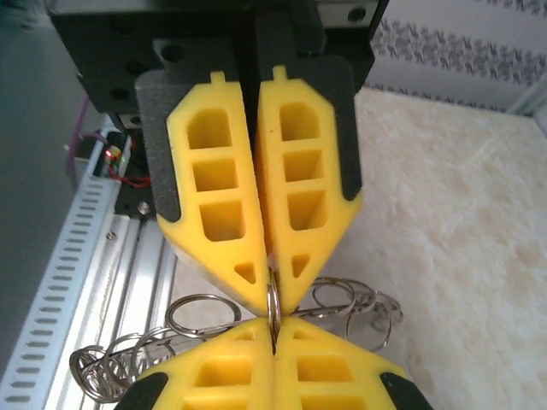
Identify whichever of the spot at pixel (227, 383) and the spot at pixel (7, 221) lies farther from the camera.
Answer:
The spot at pixel (7, 221).
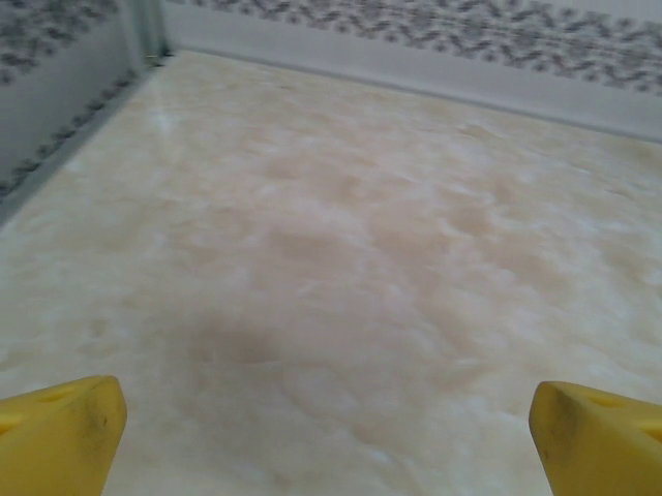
Identify whichever of the spot at pixel (49, 435) and the spot at pixel (210, 398) lies farther from the camera.
Answer:
The spot at pixel (210, 398).
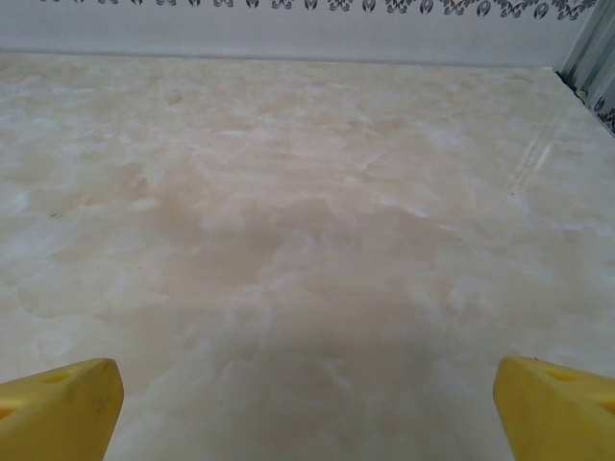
Identify whichever of the spot at pixel (243, 388) and the spot at pixel (435, 190) lies farther from the camera.
Answer:
The spot at pixel (435, 190).
